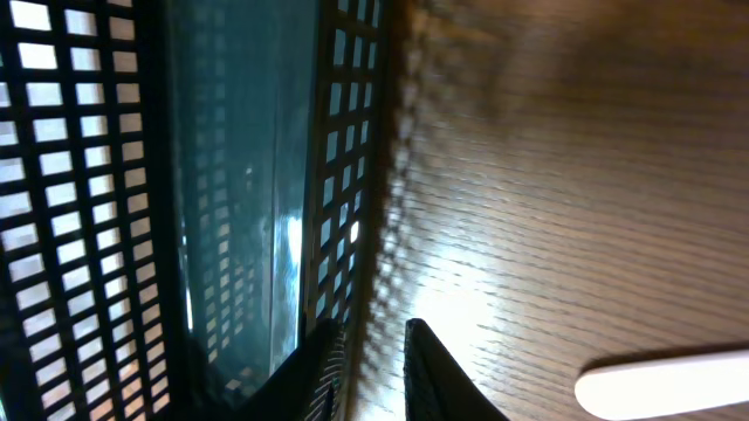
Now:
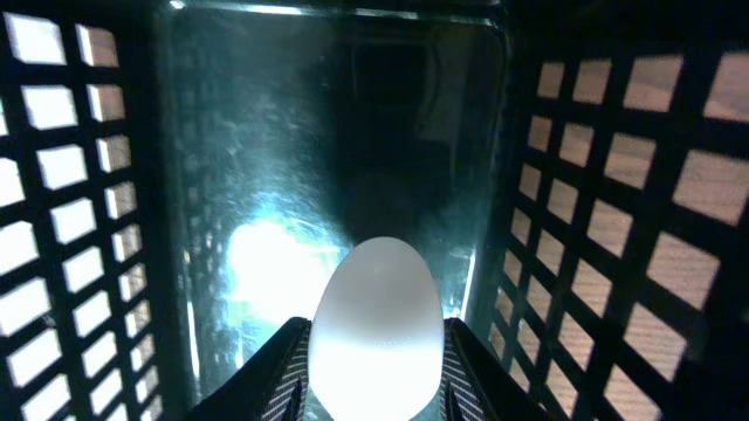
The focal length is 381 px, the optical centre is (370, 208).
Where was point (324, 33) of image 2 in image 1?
out of view
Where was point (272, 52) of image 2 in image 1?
out of view
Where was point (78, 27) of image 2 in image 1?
out of view
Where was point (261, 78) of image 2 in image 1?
out of view
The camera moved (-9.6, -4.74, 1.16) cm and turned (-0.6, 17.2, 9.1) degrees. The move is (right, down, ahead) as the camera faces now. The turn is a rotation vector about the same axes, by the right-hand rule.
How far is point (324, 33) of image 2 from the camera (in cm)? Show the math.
Match in image 1: out of view, so can't triangulate
Depth by eye ≈ 10.6 cm
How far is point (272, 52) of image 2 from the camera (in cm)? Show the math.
Match in image 1: out of view, so can't triangulate
Depth by eye ≈ 10.8 cm
